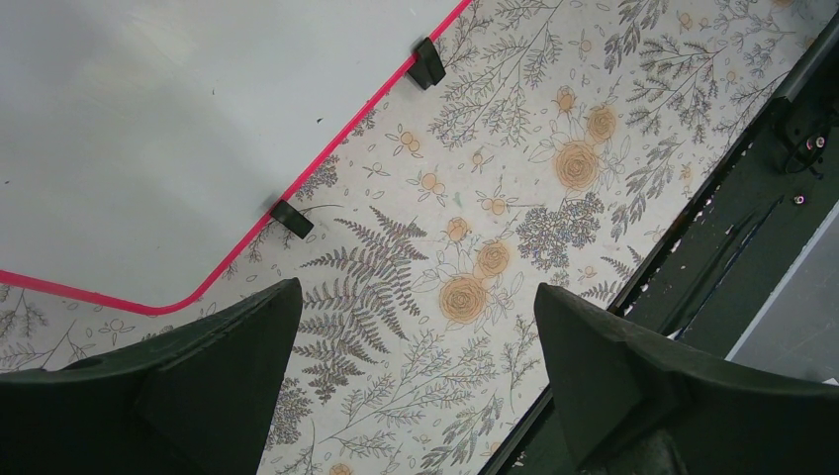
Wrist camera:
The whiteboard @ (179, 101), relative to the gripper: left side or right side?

left

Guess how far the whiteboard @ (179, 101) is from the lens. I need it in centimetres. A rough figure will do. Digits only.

20

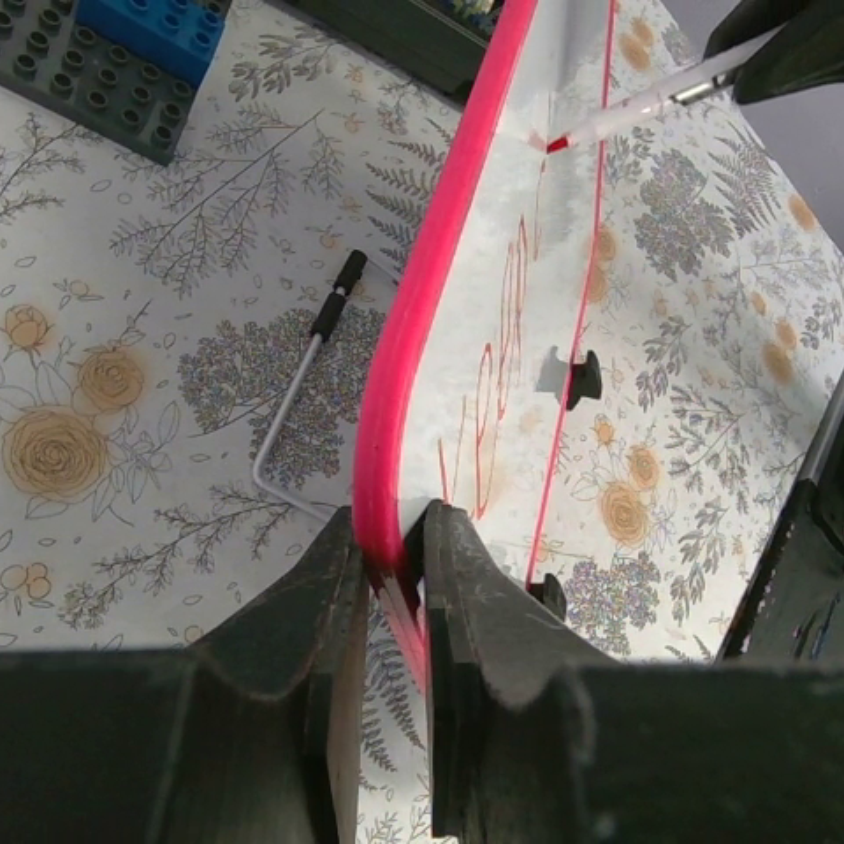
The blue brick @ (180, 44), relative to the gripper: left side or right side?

left

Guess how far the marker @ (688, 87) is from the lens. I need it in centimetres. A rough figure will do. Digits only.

22

